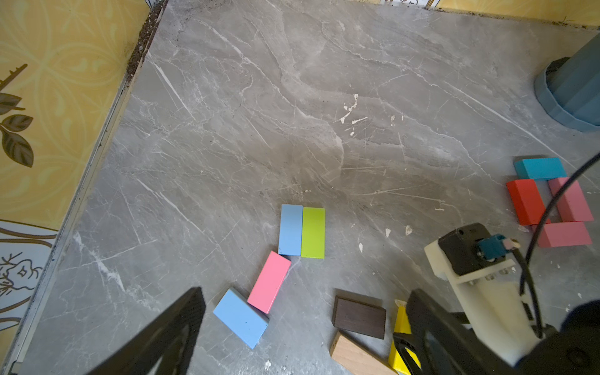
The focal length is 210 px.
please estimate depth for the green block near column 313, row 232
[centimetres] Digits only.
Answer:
27.2
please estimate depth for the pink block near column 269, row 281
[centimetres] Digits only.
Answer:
25.3
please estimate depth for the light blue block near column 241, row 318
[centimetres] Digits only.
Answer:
24.1
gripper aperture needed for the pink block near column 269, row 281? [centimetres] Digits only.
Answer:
2.9
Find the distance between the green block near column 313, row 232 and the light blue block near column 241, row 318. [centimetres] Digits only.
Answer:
12.4
